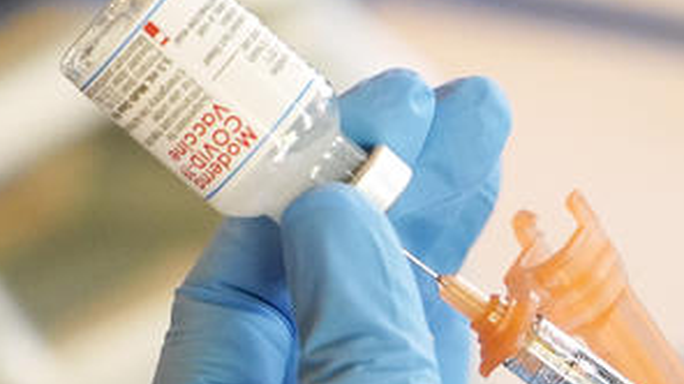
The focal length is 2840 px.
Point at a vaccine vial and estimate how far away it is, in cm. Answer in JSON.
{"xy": [218, 93], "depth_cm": 38.7}
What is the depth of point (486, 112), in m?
0.437
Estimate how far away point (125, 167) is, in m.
0.618
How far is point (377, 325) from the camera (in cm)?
40.4
